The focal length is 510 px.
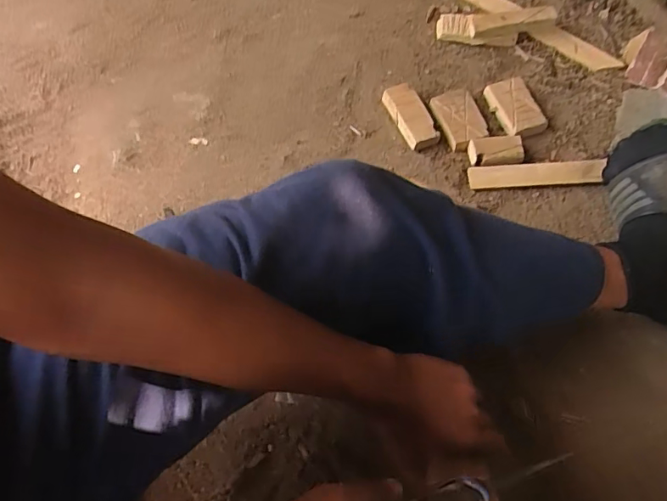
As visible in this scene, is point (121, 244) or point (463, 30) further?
point (463, 30)

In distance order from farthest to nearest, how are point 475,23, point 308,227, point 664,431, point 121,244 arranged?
point 475,23 → point 664,431 → point 308,227 → point 121,244

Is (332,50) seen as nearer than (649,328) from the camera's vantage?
No

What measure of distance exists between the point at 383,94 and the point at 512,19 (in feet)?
0.76

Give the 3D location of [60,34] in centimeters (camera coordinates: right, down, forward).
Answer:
(-44.3, -35.1, 83.2)

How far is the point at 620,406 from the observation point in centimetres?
60.7

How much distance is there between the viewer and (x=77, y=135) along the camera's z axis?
756 mm

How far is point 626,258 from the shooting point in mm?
572

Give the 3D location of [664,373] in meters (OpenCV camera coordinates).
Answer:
(0.390, 0.144, 0.602)

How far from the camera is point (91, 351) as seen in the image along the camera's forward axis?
0.25 meters

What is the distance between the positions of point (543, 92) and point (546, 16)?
11.2 centimetres

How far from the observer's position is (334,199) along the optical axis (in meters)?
0.37

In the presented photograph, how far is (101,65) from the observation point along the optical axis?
81.1 centimetres

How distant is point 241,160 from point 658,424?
0.62m

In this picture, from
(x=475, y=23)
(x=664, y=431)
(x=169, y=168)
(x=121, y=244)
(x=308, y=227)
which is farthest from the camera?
(x=475, y=23)

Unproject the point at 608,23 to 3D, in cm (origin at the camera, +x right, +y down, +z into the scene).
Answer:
(43.9, -36.2, 81.6)

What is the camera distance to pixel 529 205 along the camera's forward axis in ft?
2.29

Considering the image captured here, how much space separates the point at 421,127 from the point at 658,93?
0.35m

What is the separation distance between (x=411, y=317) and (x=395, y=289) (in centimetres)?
4.3

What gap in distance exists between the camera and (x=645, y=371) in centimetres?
60.8

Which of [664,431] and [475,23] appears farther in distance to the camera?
[475,23]

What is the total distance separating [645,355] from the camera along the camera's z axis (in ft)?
2.00

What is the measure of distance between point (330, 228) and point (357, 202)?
0.03m
